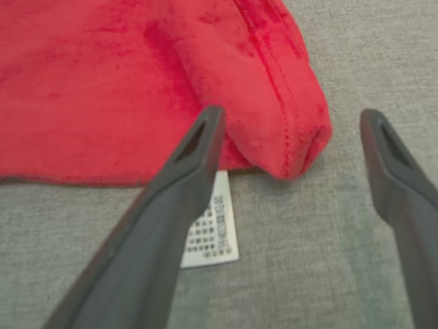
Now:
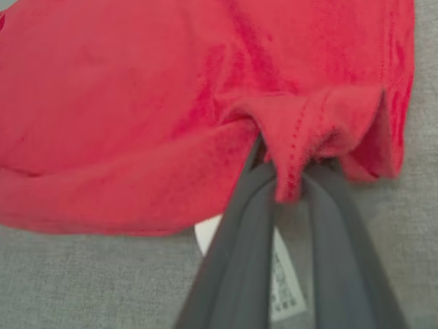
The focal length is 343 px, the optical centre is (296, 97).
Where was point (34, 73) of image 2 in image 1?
out of view
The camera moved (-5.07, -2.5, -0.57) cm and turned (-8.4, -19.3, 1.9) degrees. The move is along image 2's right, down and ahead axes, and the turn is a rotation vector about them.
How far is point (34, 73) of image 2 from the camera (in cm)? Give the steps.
In image 1: out of view, so can't triangulate
Depth by eye ~ 26.6 cm
